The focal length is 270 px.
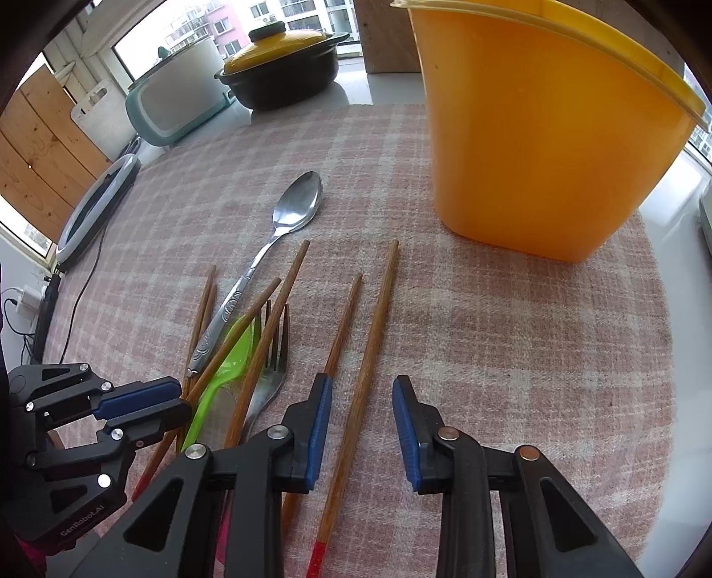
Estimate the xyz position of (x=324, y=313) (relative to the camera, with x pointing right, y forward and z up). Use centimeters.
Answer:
(-1.9, 15.5, -0.2)

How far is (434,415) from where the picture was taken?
0.298 ft

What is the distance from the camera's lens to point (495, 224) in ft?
0.432

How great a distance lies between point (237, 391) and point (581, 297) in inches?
8.54

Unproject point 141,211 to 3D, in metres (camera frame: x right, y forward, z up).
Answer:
(-0.279, 0.254, 0.126)

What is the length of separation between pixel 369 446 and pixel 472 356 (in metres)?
0.070

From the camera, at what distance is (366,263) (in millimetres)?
163

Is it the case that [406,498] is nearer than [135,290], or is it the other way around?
[406,498]

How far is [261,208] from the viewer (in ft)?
0.653

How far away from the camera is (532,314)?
0.133 m

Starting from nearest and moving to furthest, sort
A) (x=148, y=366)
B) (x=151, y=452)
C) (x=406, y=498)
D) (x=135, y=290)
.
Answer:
(x=406, y=498) → (x=151, y=452) → (x=148, y=366) → (x=135, y=290)

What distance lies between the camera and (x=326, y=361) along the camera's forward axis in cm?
14.5

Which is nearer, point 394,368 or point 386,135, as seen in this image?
point 394,368

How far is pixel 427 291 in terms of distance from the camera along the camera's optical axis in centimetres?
14.9

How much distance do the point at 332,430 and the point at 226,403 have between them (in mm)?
65

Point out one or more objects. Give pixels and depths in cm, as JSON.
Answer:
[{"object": "chopstick", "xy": [369, 351], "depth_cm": 14.1}]

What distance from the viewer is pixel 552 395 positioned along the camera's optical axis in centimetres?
11.4

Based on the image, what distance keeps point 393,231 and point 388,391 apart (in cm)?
9.8
